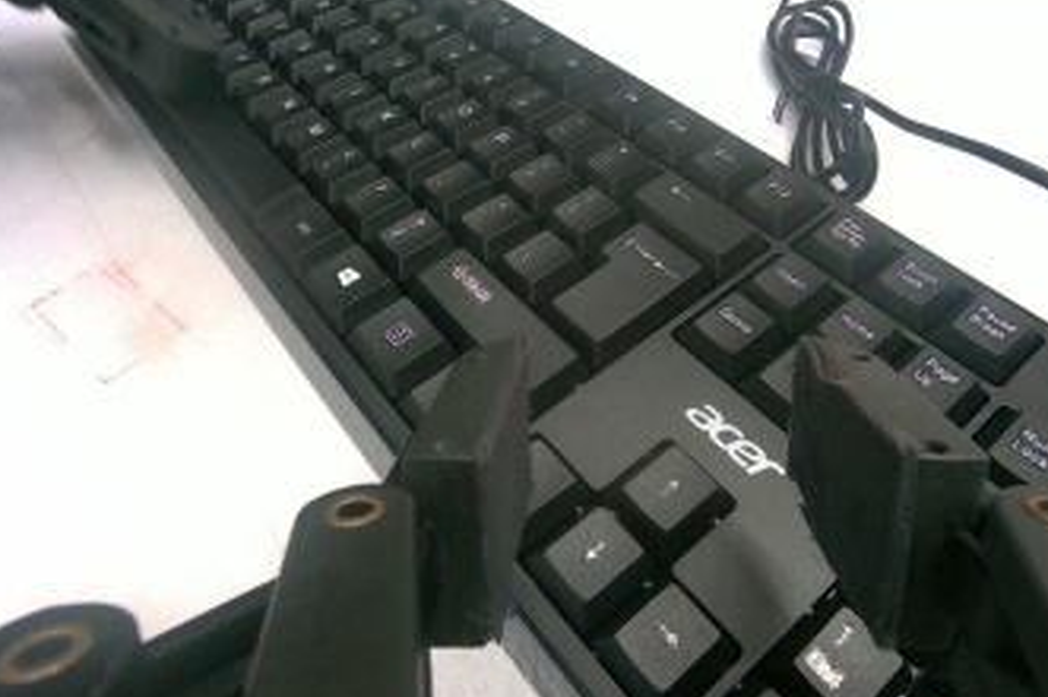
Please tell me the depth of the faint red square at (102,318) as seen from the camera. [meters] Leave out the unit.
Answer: 0.185
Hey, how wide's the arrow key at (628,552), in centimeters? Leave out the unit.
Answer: 1.7
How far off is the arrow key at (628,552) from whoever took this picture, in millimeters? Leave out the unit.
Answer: 123
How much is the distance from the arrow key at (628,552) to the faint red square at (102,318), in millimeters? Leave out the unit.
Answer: 160
